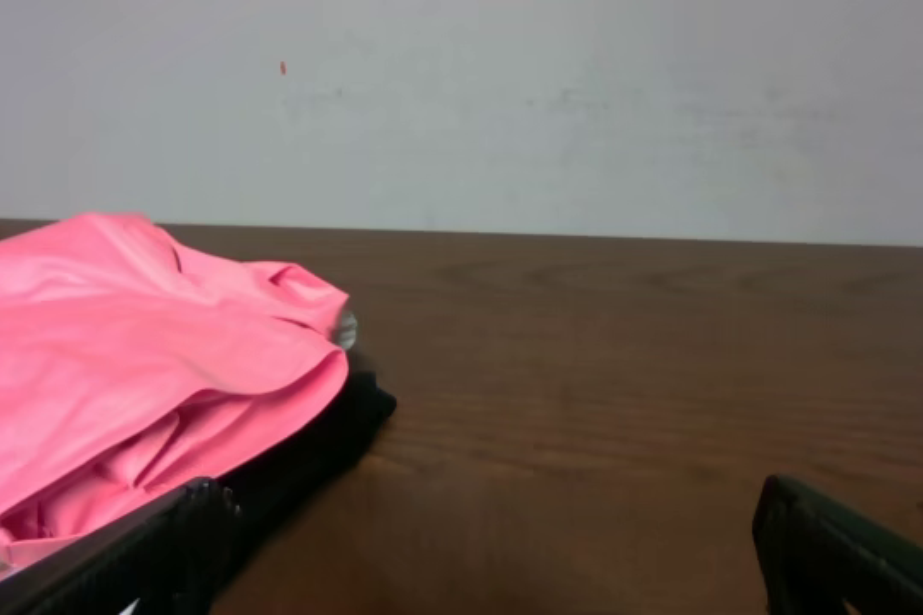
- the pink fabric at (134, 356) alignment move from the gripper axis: left: 14.2 centimeters; down: 4.5 centimeters
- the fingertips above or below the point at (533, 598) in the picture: above
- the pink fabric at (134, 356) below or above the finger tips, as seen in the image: above
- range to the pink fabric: 22.5 centimeters
